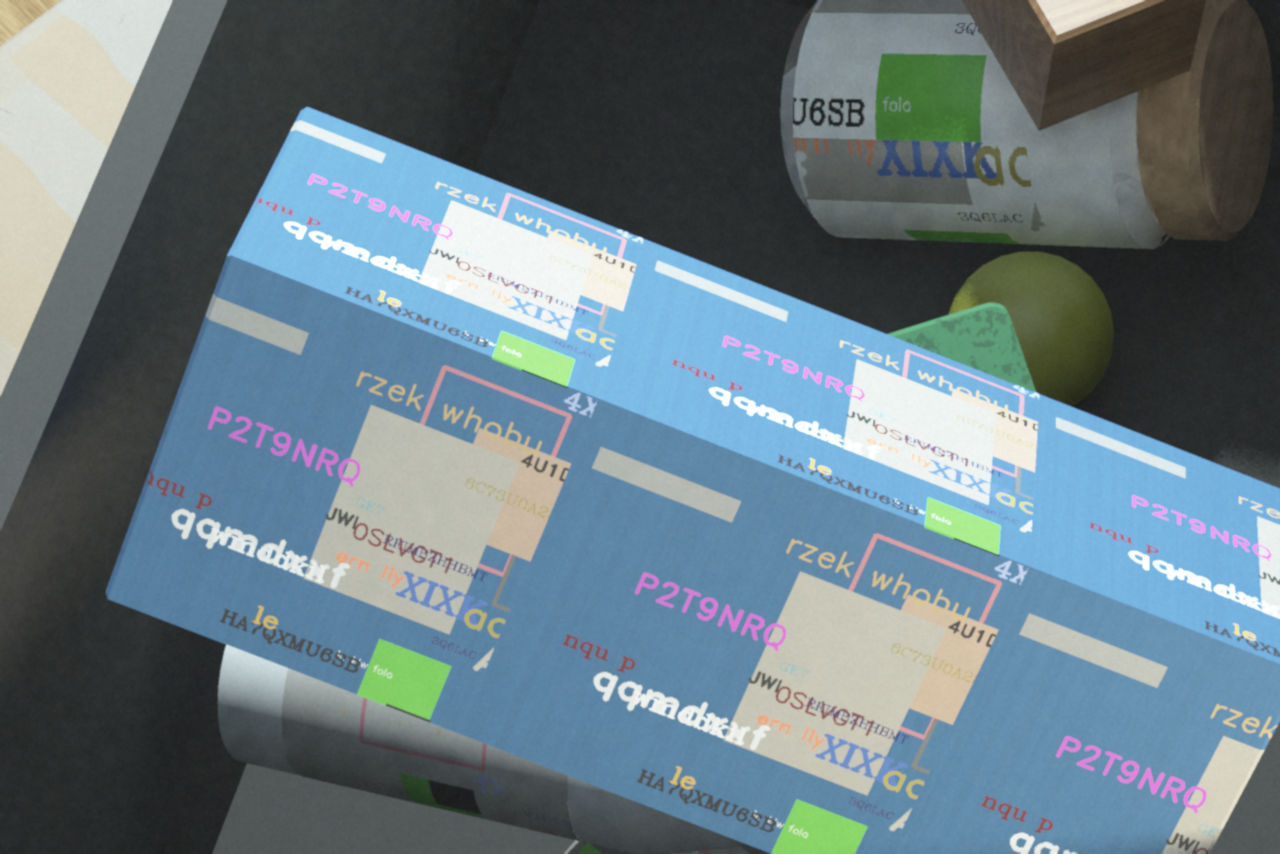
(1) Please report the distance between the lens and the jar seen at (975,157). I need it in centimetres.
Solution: 95.4 centimeters
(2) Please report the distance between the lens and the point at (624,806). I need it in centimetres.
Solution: 82.7 centimeters
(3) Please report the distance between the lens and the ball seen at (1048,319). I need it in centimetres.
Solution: 95.9 centimeters
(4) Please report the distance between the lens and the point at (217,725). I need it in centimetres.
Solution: 92.0 centimeters
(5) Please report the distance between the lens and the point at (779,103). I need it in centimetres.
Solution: 103.7 centimeters
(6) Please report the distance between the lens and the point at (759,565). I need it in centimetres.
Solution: 69.3 centimeters
